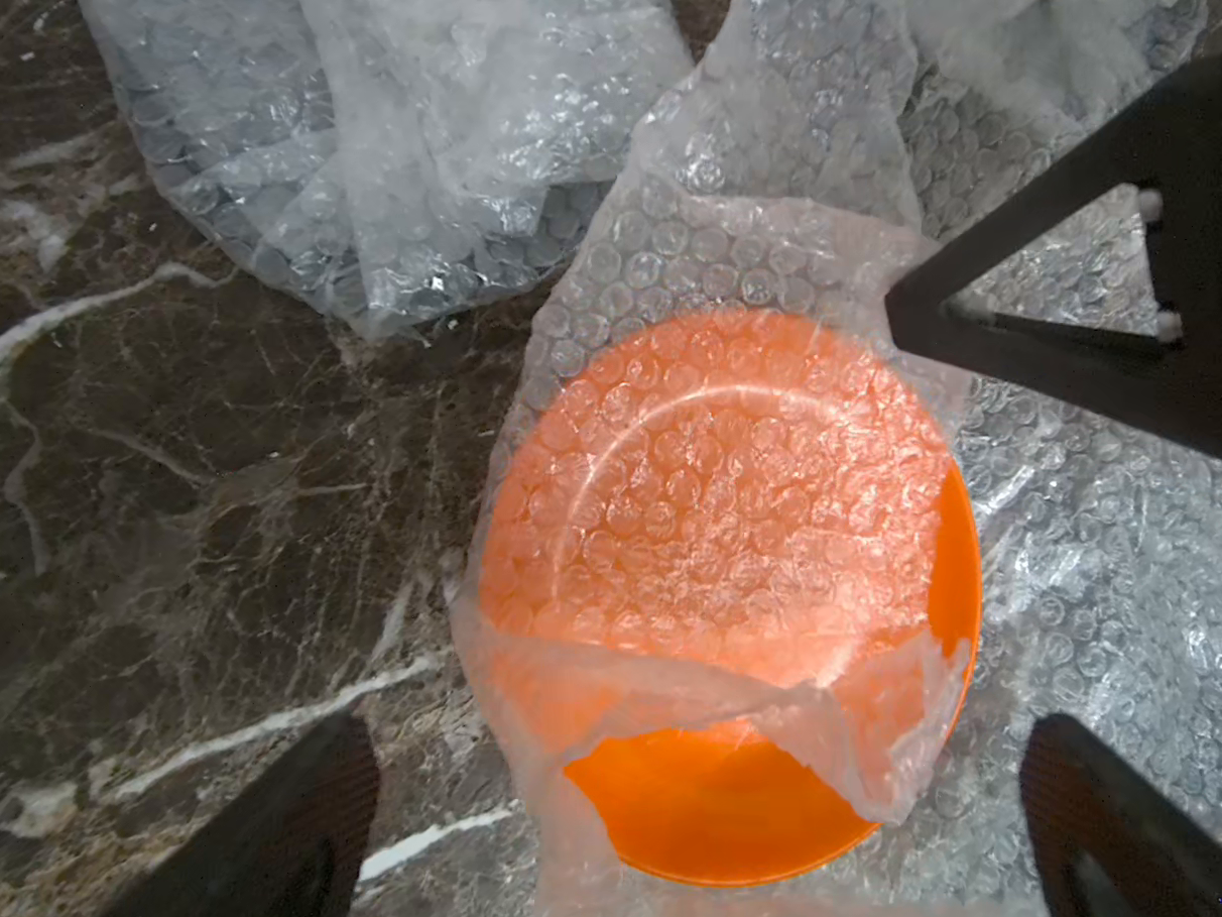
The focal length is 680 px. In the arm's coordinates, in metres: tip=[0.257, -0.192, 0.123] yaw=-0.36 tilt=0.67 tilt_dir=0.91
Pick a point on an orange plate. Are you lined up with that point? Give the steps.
Orange plate: pixel (731, 552)
Where the gripper would land if it went straight down: (615, 628)
Offset right in the image ≈ 0.033 m
Offset up in the image ≈ 0.019 m
Image right, in the arm's axes = (cos(yaw), sin(yaw)) = (cos(-0.36), sin(-0.36)) = (0.936, -0.352)
Image up, in the arm's axes = (-sin(yaw), cos(yaw)) = (0.352, 0.936)
Move = offset right × image right + offset up × image up = 0.033 × (0.936, -0.352) + 0.019 × (0.352, 0.936) = (0.038, 0.006) m
Target = tip + move = (0.257, -0.192) + (0.038, 0.006) = (0.295, -0.186) m
Length of the move = √(0.038² + 0.006²) = 0.038 m
Lined up (within 0.02 m)? 0.038 ≥ 0.02, so no
